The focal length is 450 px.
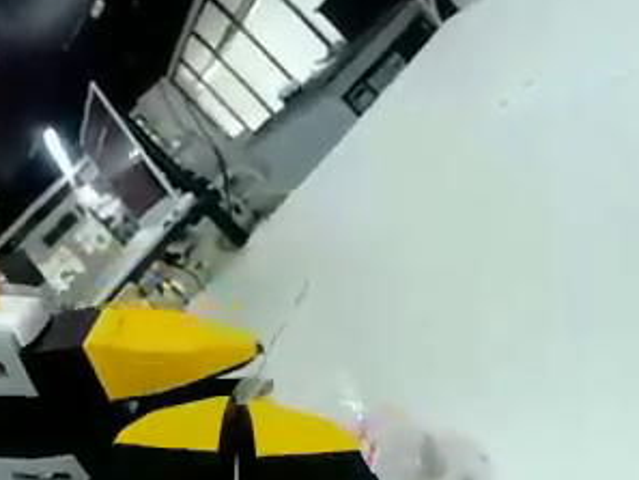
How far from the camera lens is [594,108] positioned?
30.0 cm

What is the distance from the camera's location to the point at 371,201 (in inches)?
20.78

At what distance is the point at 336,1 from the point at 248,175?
1580 mm

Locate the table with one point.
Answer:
[629,216]

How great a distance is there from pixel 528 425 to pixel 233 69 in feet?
17.991

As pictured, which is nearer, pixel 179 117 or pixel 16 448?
pixel 16 448

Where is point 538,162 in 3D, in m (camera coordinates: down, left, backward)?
(-0.053, -0.170, -0.316)

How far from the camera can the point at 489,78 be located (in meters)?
0.534

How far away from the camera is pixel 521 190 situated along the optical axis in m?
0.310

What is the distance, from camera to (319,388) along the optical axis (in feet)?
1.005

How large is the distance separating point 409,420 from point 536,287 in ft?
0.319

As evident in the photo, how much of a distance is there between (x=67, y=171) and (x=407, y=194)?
18.220ft

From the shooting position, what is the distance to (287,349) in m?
0.388

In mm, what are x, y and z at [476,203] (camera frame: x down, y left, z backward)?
(-26, -126, -346)

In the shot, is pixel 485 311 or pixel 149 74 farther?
pixel 149 74

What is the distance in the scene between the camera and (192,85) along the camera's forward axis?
520.2cm

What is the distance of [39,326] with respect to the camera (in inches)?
5.57

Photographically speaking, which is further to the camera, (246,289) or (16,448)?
(246,289)
